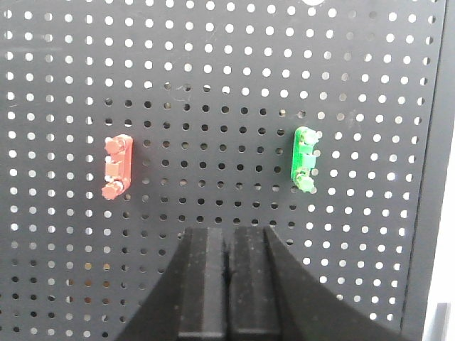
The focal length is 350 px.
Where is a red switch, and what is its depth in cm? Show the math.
Position in the image: (119, 145)
Edges: (116, 196), (119, 135)
Size in pixels = sqrt((119 - 116)^2 + (196 - 135)^2) = 61 px
Physical size: about 4.9 cm
Distance from the camera = focal length * physical size / size in pixels = 350 * 4.9 / 61 = 28.1 cm
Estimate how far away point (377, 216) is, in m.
0.314
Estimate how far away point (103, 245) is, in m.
0.316
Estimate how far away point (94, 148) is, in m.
0.304
